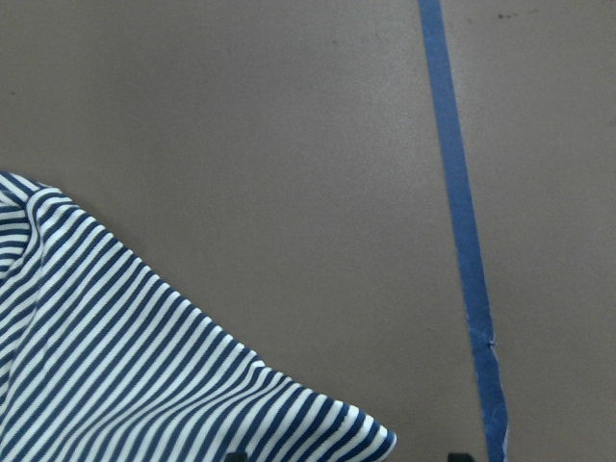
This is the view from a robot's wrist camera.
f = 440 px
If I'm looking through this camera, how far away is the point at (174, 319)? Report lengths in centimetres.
The point at (174, 319) sits about 19.8 cm away.
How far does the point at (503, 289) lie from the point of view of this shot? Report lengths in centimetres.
The point at (503, 289) sits about 18.9 cm away.
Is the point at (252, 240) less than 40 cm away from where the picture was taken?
yes
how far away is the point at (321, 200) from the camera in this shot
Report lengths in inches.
Estimated at 8.1 in.
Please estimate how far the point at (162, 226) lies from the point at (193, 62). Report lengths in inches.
3.4 in or so.
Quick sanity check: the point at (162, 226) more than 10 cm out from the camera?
yes
